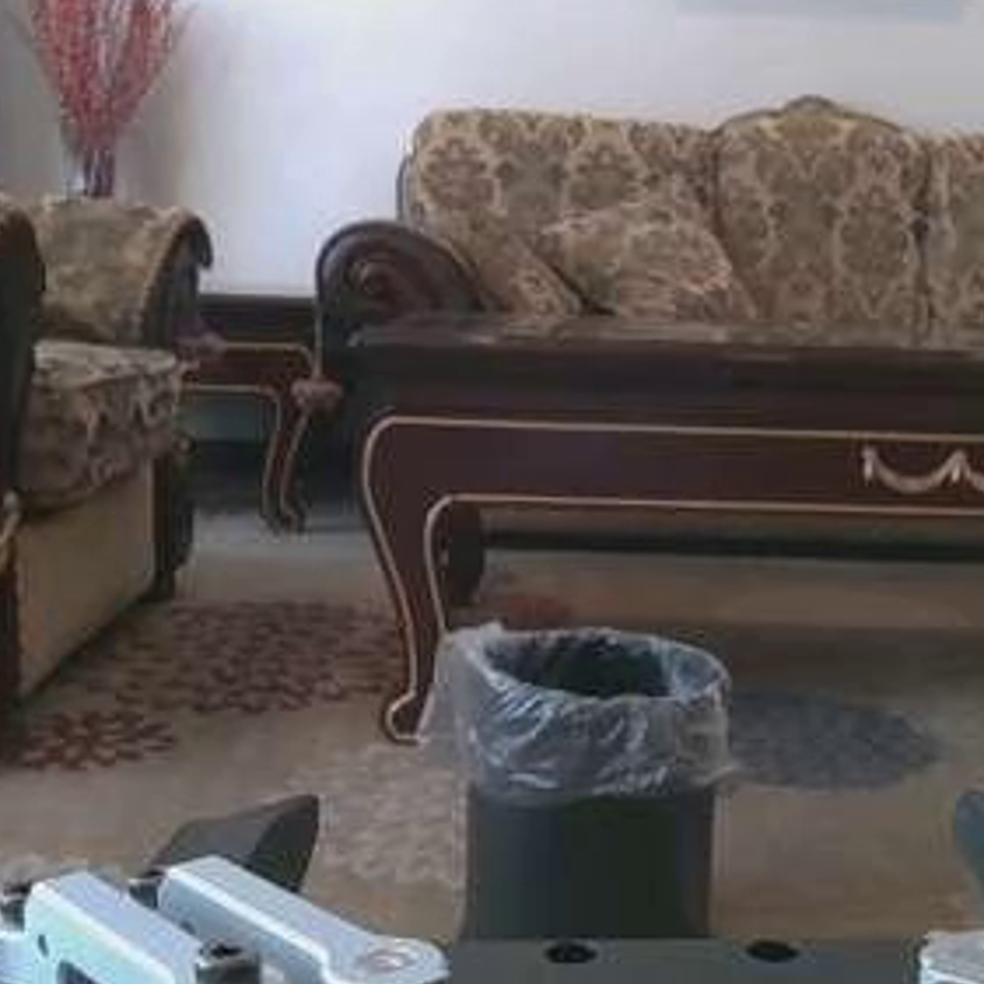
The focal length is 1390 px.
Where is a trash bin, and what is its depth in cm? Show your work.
Location: (583, 740)
Edge pixels: (467, 782), (716, 782)
Size in pixels = 716 - 467 = 249 px
Actual size ~ 20.9 cm
Distance from the camera = focal length * actual size / size in pixels = 1390 * 20.9 / 249 = 116.7 cm
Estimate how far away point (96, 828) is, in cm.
144.8
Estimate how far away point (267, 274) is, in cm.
368.6
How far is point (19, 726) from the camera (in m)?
1.730
